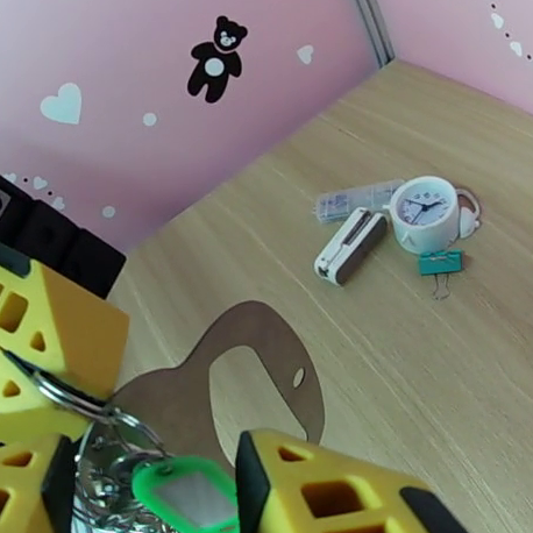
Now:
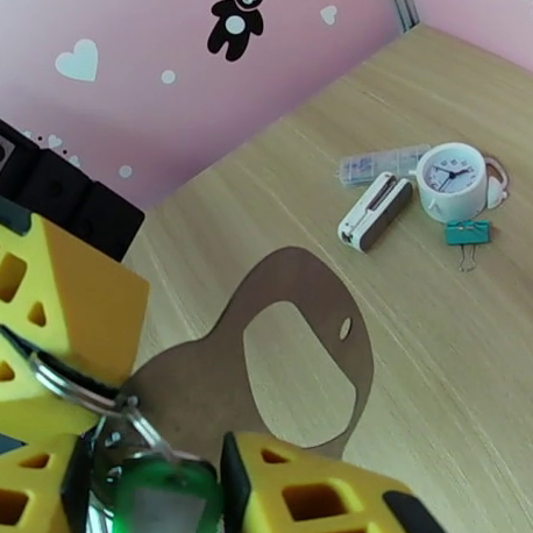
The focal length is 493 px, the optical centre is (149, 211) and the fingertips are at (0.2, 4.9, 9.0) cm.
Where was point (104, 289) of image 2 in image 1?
[92, 321]
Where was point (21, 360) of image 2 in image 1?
[25, 378]
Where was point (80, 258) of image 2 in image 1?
[73, 297]
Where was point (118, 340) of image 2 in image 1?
[104, 361]
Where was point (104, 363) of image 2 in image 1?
[93, 380]
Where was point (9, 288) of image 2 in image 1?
[13, 320]
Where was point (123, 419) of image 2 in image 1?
[110, 425]
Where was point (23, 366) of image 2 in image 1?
[28, 383]
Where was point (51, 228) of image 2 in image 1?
[48, 272]
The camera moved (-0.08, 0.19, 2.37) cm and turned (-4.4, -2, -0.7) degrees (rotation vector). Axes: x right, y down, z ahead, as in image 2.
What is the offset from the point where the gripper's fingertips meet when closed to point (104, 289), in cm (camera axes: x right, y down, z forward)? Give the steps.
Same point in image 1: (92, 321)
Lens distortion: small
Corrected for the turn = (92, 321) rotated by (4.4, 2, 0.7) degrees = (109, 281)
Parallax in y = 281 - 289 = -8 px, too small to triangulate
Estimated depth ≈ 10.5 cm
Right of the camera = (x - centre x) · depth / focal length = (104 - 149) · 10.5 / 493 = -1.0 cm
Down from the camera = (y - centre y) · depth / focal length = (289 - 211) · 10.5 / 493 = 1.7 cm
From the fingertips = (right, down, depth) - fingertips = (-1.0, 1.7, 10.5) - (0.2, 4.9, 9.0) = (-1.2, -3.2, 1.5) cm
Between the fingers? no
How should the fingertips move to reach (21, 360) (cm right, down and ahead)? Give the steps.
Same point in image 1: (25, 378)
Lens distortion: too large to triangulate
Estimated depth ≈ 9.1 cm
Right of the camera ≈ -2.5 cm
Down from the camera ≈ 2.9 cm
From the fingertips = (right, down, depth) - fingertips = (-2.5, 2.9, 9.1) - (0.2, 4.9, 9.0) = (-2.7, -2.0, 0.1) cm
Between the fingers? maybe
